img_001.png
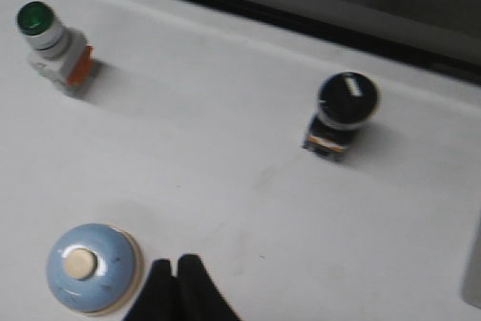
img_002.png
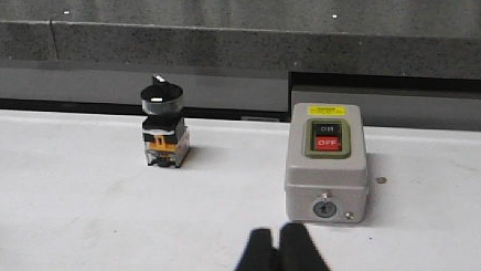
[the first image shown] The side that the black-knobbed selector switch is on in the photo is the right.
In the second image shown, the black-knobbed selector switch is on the left.
